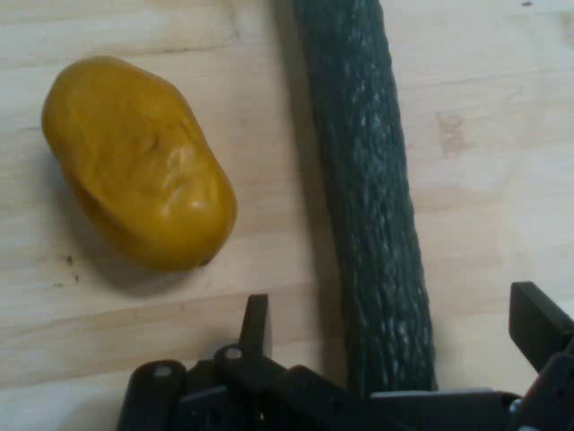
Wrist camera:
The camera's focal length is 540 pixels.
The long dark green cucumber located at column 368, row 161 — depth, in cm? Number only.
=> 21.2
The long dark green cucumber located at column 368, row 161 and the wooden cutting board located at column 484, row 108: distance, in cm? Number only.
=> 8.4
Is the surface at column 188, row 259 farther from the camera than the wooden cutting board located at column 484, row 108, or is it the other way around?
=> wooden cutting board located at column 484, row 108
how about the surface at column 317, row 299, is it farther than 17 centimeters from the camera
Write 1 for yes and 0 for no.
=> 1
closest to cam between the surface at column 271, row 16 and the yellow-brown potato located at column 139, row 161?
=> yellow-brown potato located at column 139, row 161
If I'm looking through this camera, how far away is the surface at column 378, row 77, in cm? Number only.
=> 21.8
